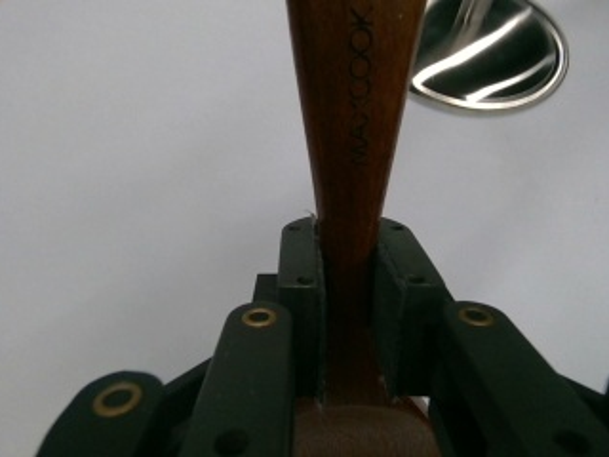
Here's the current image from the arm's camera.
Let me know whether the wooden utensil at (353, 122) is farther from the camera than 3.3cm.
yes
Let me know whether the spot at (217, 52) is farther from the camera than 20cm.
yes
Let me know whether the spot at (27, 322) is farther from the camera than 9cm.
yes
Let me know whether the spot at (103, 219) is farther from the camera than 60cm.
no
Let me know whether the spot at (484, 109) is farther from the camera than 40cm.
no
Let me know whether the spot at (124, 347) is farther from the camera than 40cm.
no
